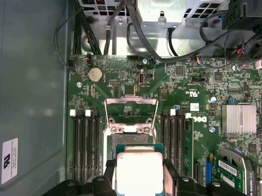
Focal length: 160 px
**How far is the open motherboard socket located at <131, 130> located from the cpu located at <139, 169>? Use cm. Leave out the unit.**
8.5

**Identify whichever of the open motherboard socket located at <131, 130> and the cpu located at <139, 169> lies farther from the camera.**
open motherboard socket

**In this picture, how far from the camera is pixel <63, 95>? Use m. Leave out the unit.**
0.223

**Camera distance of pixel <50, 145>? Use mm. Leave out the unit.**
188

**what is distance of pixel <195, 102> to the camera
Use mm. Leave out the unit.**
238

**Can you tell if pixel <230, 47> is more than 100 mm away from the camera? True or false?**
true

